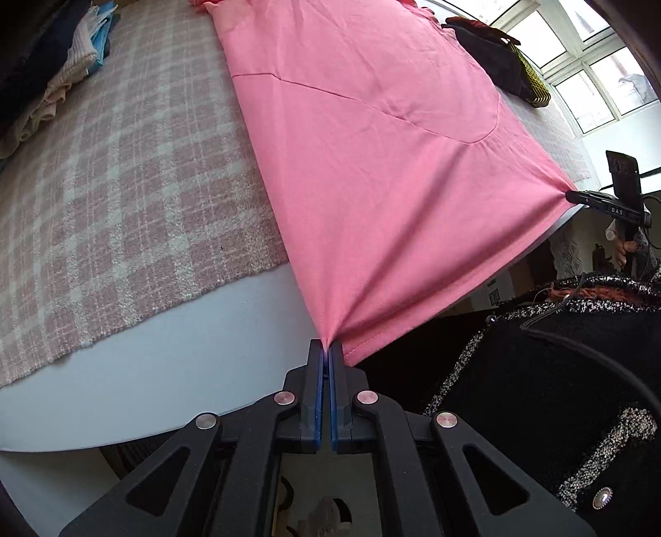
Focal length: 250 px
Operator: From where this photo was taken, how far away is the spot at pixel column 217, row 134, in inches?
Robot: 6.7
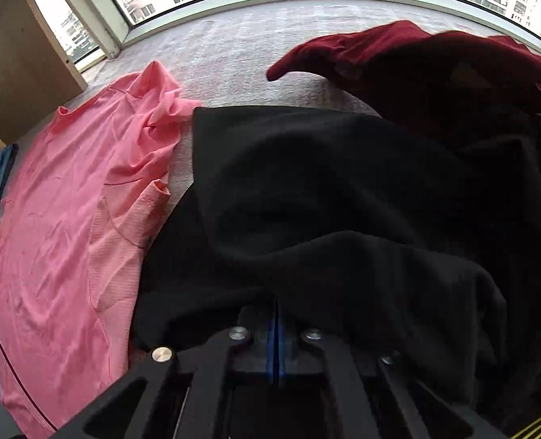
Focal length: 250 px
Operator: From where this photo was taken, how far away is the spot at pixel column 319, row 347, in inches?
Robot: 2.7
